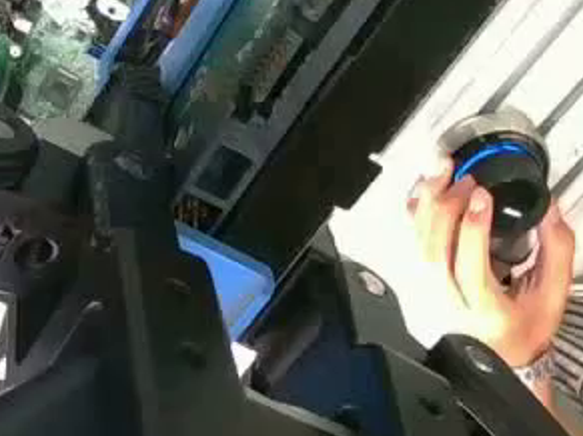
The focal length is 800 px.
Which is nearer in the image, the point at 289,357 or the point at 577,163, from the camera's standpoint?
the point at 289,357

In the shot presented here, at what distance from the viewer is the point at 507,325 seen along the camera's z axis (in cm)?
53.0

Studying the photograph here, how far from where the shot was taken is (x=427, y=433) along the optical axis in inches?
3.52

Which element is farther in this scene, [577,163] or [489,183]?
[577,163]

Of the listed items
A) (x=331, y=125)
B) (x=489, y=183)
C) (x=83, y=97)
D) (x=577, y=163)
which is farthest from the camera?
(x=577, y=163)

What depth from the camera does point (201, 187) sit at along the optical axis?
4.84 inches

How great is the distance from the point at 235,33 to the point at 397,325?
0.171 feet

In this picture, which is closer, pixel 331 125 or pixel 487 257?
pixel 331 125

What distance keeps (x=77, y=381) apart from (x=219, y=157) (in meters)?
0.051

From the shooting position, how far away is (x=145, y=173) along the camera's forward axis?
116 millimetres

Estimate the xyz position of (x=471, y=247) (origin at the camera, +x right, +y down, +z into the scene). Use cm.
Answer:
(10.4, 1.7, 49.5)

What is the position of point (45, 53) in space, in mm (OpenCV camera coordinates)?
(-142, -96, 444)

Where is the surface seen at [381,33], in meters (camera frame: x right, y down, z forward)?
(0.012, -0.025, 0.112)

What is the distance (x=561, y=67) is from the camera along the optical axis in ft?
1.684

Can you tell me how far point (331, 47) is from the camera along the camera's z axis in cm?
11.3

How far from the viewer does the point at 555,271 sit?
1.767 ft

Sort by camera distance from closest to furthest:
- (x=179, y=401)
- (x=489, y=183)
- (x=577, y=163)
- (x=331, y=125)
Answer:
1. (x=179, y=401)
2. (x=331, y=125)
3. (x=489, y=183)
4. (x=577, y=163)

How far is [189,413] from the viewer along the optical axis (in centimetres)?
7.3

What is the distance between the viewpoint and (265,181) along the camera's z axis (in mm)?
123

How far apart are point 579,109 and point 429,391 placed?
18.50 inches

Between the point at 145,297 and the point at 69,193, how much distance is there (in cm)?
3.1

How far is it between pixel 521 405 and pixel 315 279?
0.034 metres

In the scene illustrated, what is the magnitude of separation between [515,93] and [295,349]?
42.7cm
